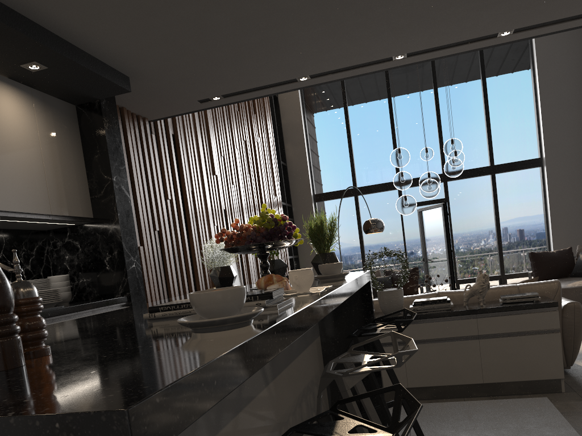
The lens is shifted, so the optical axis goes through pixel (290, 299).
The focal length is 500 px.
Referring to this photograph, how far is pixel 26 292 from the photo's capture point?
2.61ft

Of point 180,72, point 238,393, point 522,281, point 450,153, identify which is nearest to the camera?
point 238,393

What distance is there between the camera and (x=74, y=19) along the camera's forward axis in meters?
2.60

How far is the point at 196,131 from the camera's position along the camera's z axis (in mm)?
5366

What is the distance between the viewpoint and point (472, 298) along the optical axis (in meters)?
4.22

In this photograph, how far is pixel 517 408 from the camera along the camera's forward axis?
2.87 meters

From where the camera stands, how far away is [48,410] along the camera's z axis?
44cm

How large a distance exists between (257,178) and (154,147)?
10.2 ft

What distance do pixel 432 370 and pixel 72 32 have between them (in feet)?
10.9

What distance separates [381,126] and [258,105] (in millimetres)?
3000

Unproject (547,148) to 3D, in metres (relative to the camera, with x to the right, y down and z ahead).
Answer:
(4.55, -2.68, 8.85)

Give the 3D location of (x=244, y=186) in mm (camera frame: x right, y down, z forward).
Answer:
(-636, -1526, 6745)

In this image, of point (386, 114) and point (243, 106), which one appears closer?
point (243, 106)

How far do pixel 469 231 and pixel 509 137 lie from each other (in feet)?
6.05

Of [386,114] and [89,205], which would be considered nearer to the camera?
[89,205]

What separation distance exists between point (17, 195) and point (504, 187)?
8.64 m

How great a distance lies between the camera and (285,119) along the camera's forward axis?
9.92m

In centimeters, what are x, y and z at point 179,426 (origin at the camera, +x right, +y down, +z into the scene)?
(-11, 12, 49)

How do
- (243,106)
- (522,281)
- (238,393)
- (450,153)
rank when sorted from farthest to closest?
1. (243,106)
2. (450,153)
3. (522,281)
4. (238,393)

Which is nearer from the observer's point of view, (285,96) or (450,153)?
(450,153)

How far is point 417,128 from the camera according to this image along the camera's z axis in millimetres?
9593

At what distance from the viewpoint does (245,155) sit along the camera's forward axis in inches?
275

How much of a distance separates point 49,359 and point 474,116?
32.8 ft
